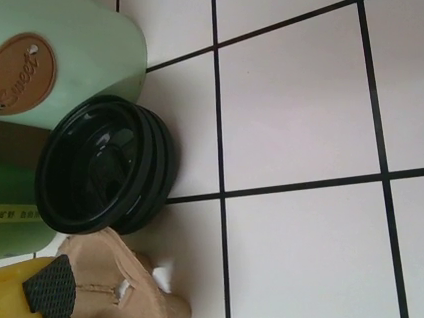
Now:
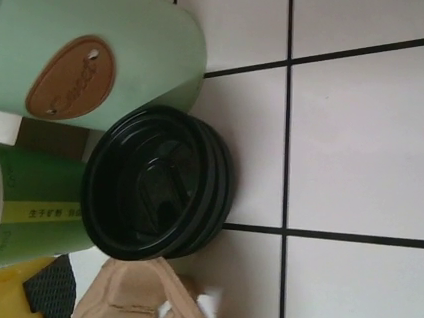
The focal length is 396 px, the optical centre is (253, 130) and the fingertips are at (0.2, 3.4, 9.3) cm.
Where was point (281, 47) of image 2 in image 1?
[208, 35]
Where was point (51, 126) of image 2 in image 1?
[7, 132]
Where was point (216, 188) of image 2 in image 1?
[154, 160]
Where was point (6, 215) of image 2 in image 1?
out of view
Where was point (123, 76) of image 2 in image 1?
[65, 71]
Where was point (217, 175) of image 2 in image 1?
[155, 149]
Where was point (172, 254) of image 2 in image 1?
[119, 224]
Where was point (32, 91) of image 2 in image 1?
out of view
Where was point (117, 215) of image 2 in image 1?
[70, 200]
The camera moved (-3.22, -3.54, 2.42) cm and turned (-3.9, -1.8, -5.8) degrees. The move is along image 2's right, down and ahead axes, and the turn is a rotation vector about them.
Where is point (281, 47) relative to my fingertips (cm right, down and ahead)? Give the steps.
Same point in image 1: (208, 35)
Lens distortion: small
Corrected for the turn = (208, 35) rotated by (3.9, 1.8, 5.8) degrees = (231, 3)
Disparity in x = 231 − 281 = -50 px
Pixels from centre = 231 − 253 = -22 px
Depth = (focal length × move right − pixels from centre × move ahead) / disparity = (396 × (-3.22) − (-22) × 2.42) / (-50) = (-1275.12 − (-53.24)) / (-50) = -1221.88 / (-50) = 24.4 cm
Right of the camera = (x − centre x) × depth / focal length = (281 − 253) × 24.4 / 396 = 1.7 cm
Down from the camera = (y − centre y) × depth / focal length = (47 − 130) × 24.4 / 396 = -5.1 cm
Offset = (right, down, depth) − fingertips = (1.7, -5.1, 24.4) − (0.2, 3.4, 9.3) = (1.5, -8.5, 15.1) cm
Between the fingers? no
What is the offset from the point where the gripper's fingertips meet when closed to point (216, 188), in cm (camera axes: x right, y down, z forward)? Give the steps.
Same point in image 1: (154, 160)
Lens distortion: small
Corrected for the turn = (154, 160) rotated by (3.9, 1.8, 5.8) degrees = (166, 123)
Disparity in y = 123 − 188 = -65 px
Pixels from centre = 123 − 130 = -7 px
Depth = (focal length × move down − pixels from centre × move ahead) / disparity = (396 × (-3.54) − (-7) × 2.42) / (-65) = (-1401.84 − (-16.94)) / (-65) = -1384.9 / (-65) = 21.3 cm
Right of the camera = (x − centre x) × depth / focal length = (216 − 253) × 21.3 / 396 = -2.0 cm
Down from the camera = (y − centre y) × depth / focal length = (188 − 130) × 21.3 / 396 = 3.1 cm
Offset = (right, down, depth) − fingertips = (-2.0, 3.1, 21.3) − (0.2, 3.4, 9.3) = (-2.2, -0.3, 12.0) cm
Between the fingers? no
